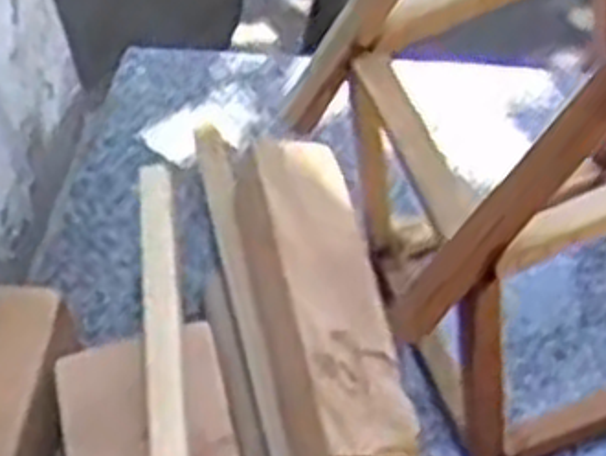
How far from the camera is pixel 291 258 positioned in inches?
20.21

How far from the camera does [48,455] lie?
0.493 metres

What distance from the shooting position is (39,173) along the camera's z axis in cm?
58.6

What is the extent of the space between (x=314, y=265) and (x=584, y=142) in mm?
160

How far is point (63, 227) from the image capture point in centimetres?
60.5

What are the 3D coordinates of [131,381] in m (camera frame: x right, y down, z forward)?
(-0.064, 0.057, 0.485)

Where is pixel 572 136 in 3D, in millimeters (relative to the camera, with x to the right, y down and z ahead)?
(77, -26, 369)

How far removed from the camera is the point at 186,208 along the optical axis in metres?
0.591

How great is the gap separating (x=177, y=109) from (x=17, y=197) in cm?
10.7

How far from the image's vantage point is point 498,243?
15.18 inches

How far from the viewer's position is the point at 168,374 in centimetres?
47.4

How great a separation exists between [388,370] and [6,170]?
0.600 feet

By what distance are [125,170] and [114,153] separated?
0.039ft

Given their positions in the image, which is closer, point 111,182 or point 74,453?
point 74,453

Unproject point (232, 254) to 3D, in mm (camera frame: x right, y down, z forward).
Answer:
(-30, 12, 561)

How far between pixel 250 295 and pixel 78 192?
0.124m

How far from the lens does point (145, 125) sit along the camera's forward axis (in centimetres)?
63.5

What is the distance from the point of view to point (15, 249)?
564 mm

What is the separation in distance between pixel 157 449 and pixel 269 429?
5.9 cm
